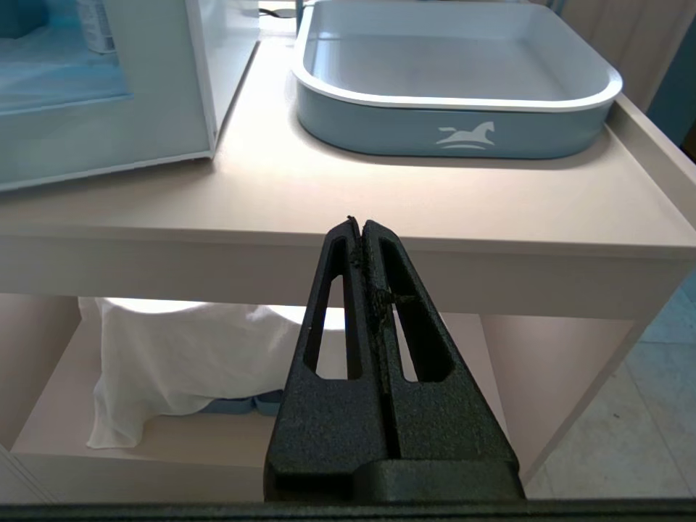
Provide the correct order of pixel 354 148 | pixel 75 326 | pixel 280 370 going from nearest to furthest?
pixel 354 148 < pixel 280 370 < pixel 75 326

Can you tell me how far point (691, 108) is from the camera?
1.873 metres

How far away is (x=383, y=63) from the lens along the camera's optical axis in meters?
0.642

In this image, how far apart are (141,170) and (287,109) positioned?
0.615 feet

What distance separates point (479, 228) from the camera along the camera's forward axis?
0.398 meters

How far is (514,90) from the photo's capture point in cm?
59.0

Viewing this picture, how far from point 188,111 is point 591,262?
37.0 centimetres

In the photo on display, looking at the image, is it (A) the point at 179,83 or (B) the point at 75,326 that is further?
(B) the point at 75,326

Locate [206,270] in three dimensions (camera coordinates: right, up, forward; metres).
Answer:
(-0.128, -0.009, 0.418)

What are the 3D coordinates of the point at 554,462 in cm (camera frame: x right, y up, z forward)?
(50.2, -48.9, 116.7)

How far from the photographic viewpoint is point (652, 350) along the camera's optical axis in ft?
4.662

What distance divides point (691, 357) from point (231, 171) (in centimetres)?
151.8

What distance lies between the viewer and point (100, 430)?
0.747 m

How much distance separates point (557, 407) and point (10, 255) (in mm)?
653

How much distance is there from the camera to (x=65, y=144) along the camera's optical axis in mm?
399

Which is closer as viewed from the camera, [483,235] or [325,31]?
[483,235]

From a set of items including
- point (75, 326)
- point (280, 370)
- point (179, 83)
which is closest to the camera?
point (179, 83)

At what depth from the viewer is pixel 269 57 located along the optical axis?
2.143ft

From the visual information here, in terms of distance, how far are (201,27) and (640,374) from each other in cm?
145.5

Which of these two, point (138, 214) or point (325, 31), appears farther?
point (325, 31)

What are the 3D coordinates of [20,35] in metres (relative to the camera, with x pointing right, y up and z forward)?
(-0.384, 0.265, 0.529)

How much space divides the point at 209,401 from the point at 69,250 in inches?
16.67

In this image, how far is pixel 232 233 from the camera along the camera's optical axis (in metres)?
0.384
